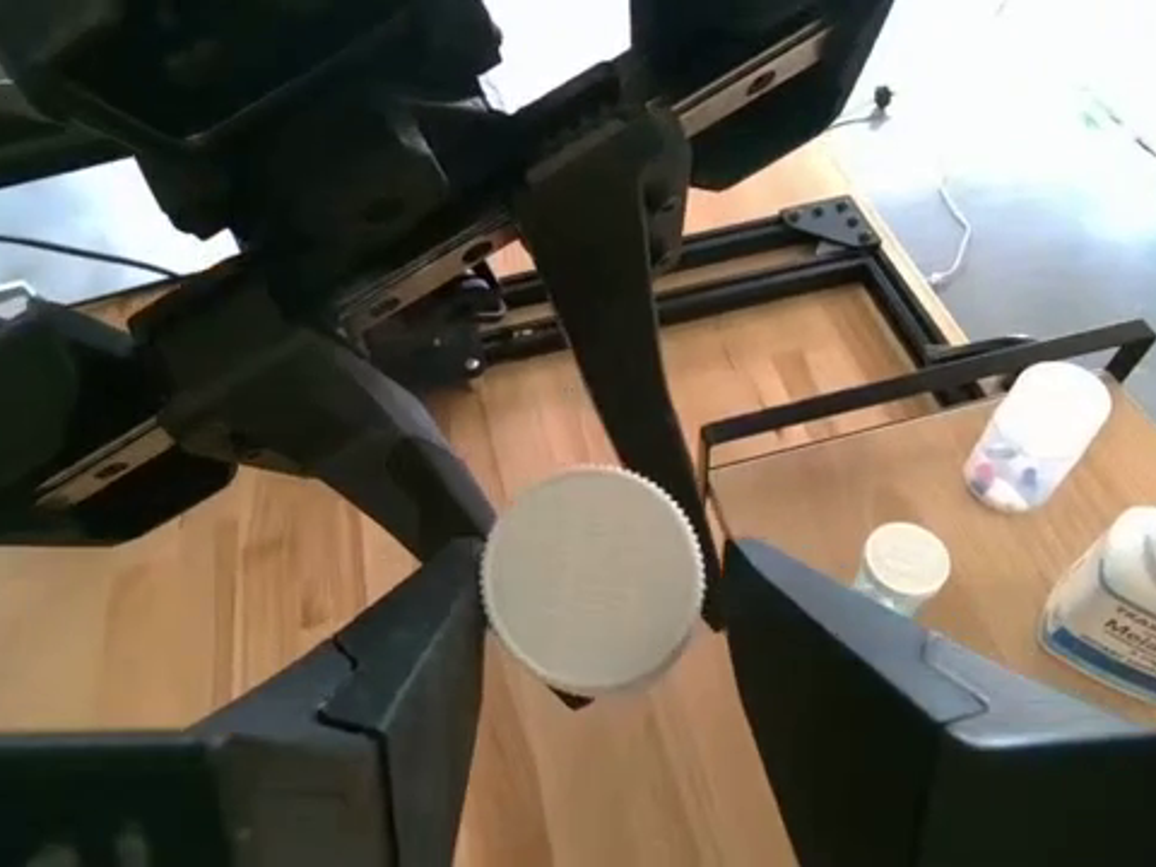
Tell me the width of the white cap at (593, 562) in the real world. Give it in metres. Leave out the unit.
0.028
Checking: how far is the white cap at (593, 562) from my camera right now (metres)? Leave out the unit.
0.097
